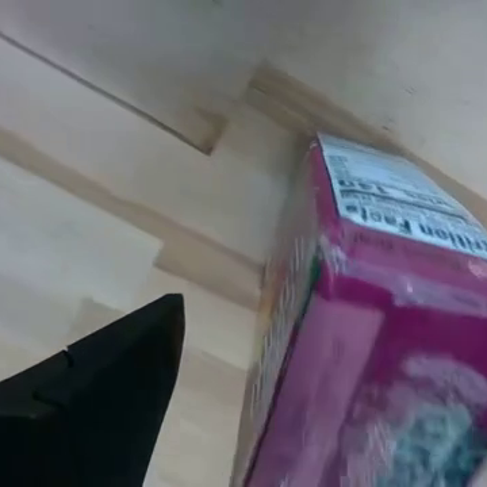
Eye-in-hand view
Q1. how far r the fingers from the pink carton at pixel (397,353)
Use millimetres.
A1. About 43 millimetres.

